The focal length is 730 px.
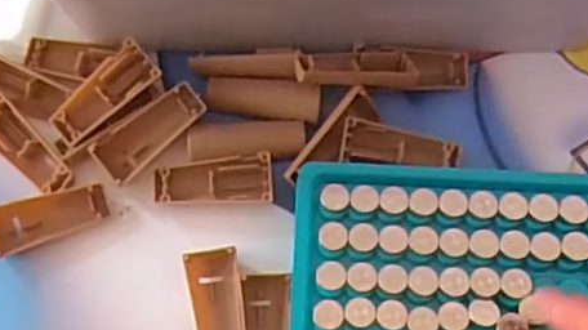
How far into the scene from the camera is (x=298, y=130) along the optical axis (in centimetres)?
31.2

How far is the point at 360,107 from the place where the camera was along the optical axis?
318mm

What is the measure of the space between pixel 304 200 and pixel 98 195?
3.36 inches

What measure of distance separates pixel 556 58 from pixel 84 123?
0.687ft

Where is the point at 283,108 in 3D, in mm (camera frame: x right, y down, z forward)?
(-5, -24, 313)

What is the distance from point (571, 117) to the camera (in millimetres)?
322

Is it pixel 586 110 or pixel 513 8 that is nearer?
pixel 513 8

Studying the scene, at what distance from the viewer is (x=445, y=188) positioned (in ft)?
0.947

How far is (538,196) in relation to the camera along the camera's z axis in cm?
28.7

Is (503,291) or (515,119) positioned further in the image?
(515,119)

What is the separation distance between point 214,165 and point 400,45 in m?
0.097

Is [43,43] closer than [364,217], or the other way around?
[364,217]

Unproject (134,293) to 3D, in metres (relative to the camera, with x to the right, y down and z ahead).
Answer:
(-0.065, 0.052, 0.295)

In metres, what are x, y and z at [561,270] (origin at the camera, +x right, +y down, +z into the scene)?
(0.103, 0.040, 0.283)

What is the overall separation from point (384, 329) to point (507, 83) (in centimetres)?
12.8

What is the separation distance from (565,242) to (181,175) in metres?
0.154

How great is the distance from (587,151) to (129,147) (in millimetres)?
196

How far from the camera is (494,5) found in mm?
293

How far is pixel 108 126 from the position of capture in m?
0.306

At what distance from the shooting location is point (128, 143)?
0.310 meters

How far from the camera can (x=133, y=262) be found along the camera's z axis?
0.300 metres
